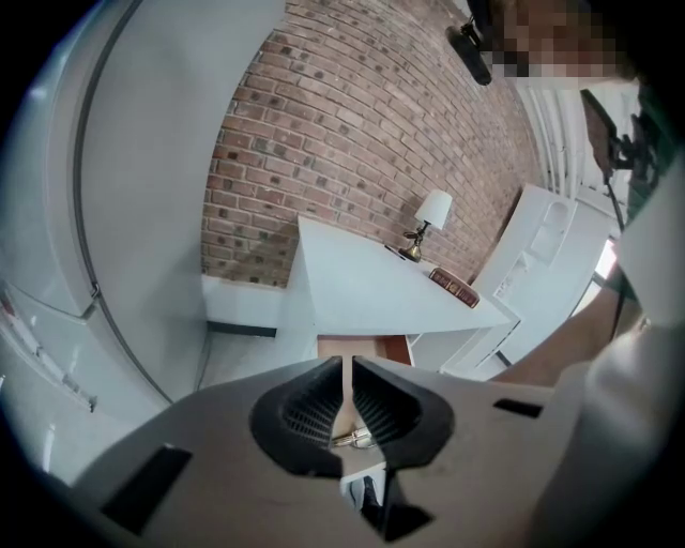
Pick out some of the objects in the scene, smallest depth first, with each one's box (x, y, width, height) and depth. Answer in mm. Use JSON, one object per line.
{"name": "white shelf", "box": [299, 217, 207, 119], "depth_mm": 318}
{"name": "white table lamp", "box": [399, 189, 54, 73], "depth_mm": 686}

